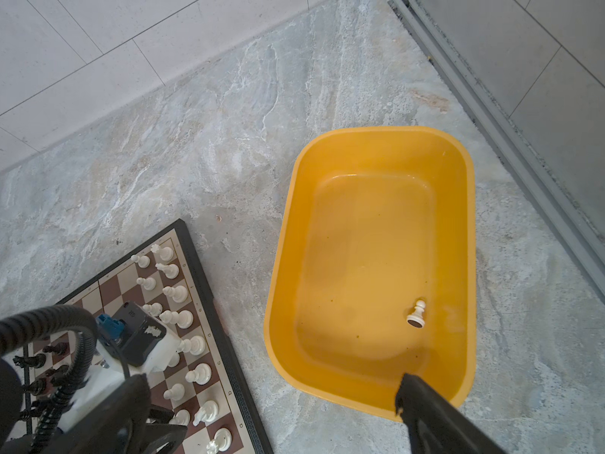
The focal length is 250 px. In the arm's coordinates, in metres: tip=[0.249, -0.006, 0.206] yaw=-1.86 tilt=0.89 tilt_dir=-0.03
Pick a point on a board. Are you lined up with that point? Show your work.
Board: at (112, 287)
Spot straight below the gripper: (324, 366)
Offset right in the picture ~ -0.285 m
Offset up in the picture ~ 0.096 m
Picture right, in the arm's axes = (cos(yaw), sin(yaw)) = (cos(-1.86), sin(-1.86)) = (-0.285, -0.958)
Picture up, in the arm's axes = (-sin(yaw), cos(yaw)) = (0.958, -0.285)
Move = offset right * picture right + offset up * picture up = -0.285 * (-0.285, -0.958) + 0.096 * (0.958, -0.285) = (0.173, 0.246) m
Target = tip + move = (0.249, -0.006) + (0.173, 0.246) = (0.422, 0.240) m
Length of the move = sqrt(0.173**2 + 0.246**2) = 0.301 m
Lined up (within 0.02 m)? 0.301 >= 0.02, so no
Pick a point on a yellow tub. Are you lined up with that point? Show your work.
Yellow tub: at (377, 241)
Spot straight below the gripper: (324, 366)
Offset right in the picture ~ 0.071 m
Offset up in the picture ~ 0.123 m
Picture right, in the arm's axes = (cos(yaw), sin(yaw)) = (cos(-1.86), sin(-1.86)) = (-0.285, -0.958)
Picture up, in the arm's axes = (-sin(yaw), cos(yaw)) = (0.958, -0.285)
Move = offset right * picture right + offset up * picture up = 0.071 * (-0.285, -0.958) + 0.123 * (0.958, -0.285) = (0.098, -0.103) m
Target = tip + move = (0.249, -0.006) + (0.098, -0.103) = (0.347, -0.109) m
Length of the move = sqrt(0.098**2 + (-0.103)**2) = 0.142 m
Lined up (within 0.02 m)? 0.142 >= 0.02, so no
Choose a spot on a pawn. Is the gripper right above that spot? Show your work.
Pawn: at (148, 282)
Spot straight below the gripper: (324, 366)
Offset right in the picture ~ -0.223 m
Offset up in the picture ~ 0.096 m
Picture right, in the arm's axes = (cos(yaw), sin(yaw)) = (cos(-1.86), sin(-1.86)) = (-0.285, -0.958)
Picture up, in the arm's axes = (-sin(yaw), cos(yaw)) = (0.958, -0.285)
Move = offset right * picture right + offset up * picture up = -0.223 * (-0.285, -0.958) + 0.096 * (0.958, -0.285) = (0.156, 0.186) m
Target = tip + move = (0.249, -0.006) + (0.156, 0.186) = (0.405, 0.180) m
Length of the move = sqrt(0.156**2 + 0.186**2) = 0.243 m
Lined up (within 0.02 m)? 0.243 >= 0.02, so no
